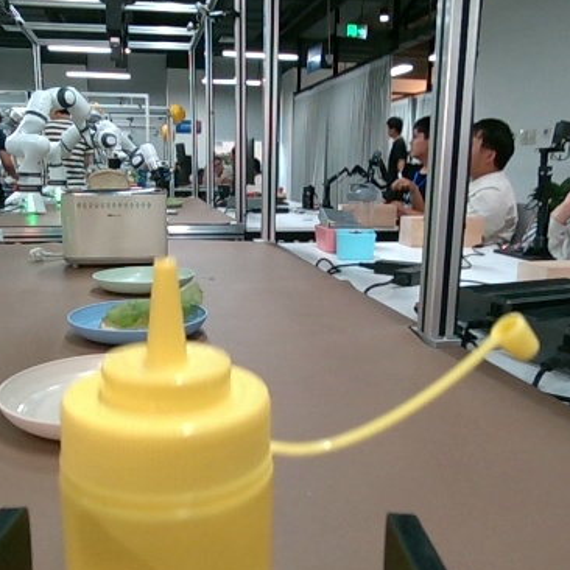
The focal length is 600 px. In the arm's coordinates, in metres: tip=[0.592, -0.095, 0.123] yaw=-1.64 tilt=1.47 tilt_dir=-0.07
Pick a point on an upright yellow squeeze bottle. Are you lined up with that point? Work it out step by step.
Upright yellow squeeze bottle: at (164, 522)
Spot straight below the gripper: (213, 525)
Gap right in the image ≈ -0.012 m
Gap up in the image ≈ -0.009 m
Image right, in the arm's axes = (cos(yaw), sin(yaw)) = (cos(-1.64), sin(-1.64)) = (-0.069, -0.998)
Image up, in the arm's axes = (-sin(yaw), cos(yaw)) = (0.998, -0.069)
Move = gap right · image right + gap up · image up = -0.012 · (-0.069, -0.998) + (-0.009) · (0.998, -0.069) = (-0.008, 0.013) m
Goal = tip + move = (0.592, -0.095) + (-0.008, 0.013) = (0.584, -0.082) m
Length of the move = √((-0.008)² + 0.013²) = 0.015 m
Lined up (within 0.02 m)? 0.015 < 0.02, so yes
